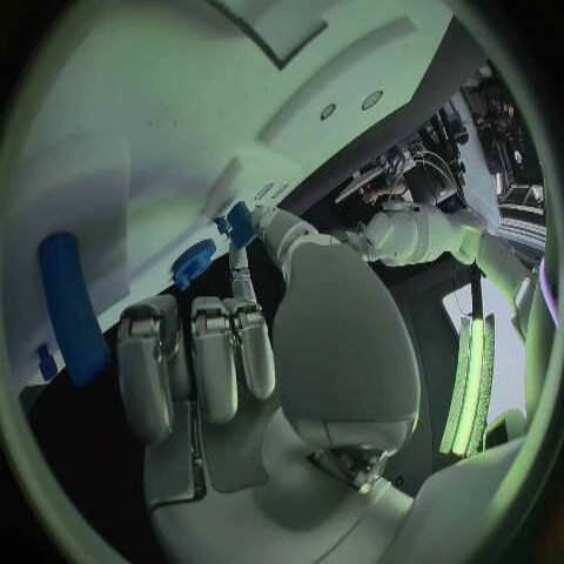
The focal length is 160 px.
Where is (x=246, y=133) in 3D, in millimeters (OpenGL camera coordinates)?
(-18, 66, -73)

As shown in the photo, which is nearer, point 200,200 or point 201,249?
point 200,200

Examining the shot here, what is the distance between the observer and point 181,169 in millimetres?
65

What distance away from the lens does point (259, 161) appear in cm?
10.1

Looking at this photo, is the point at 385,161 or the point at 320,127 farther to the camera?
the point at 385,161

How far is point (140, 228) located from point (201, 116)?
64 mm

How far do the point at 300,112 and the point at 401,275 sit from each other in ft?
10.19

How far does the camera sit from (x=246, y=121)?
0.216ft

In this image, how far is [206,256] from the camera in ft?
0.60

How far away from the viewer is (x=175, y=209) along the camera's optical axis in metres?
0.09

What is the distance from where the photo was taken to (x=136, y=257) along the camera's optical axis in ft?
0.30

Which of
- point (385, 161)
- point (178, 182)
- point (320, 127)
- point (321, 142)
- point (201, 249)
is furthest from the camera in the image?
point (385, 161)

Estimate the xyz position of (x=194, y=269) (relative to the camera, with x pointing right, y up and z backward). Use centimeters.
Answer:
(-10.2, 1.1, -18.0)

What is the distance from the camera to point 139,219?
0.07 meters

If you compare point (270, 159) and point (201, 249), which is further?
point (201, 249)

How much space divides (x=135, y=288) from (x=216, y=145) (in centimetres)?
14.5

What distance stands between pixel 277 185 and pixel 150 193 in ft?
0.41

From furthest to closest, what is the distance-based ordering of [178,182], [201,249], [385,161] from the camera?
[385,161], [201,249], [178,182]

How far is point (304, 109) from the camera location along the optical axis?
7.0 cm

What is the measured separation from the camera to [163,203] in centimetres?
7.5

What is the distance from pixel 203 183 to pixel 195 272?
0.12 meters

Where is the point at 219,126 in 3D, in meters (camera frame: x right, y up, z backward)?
(-0.027, 0.058, -0.058)

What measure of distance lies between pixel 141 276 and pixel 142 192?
9.7cm
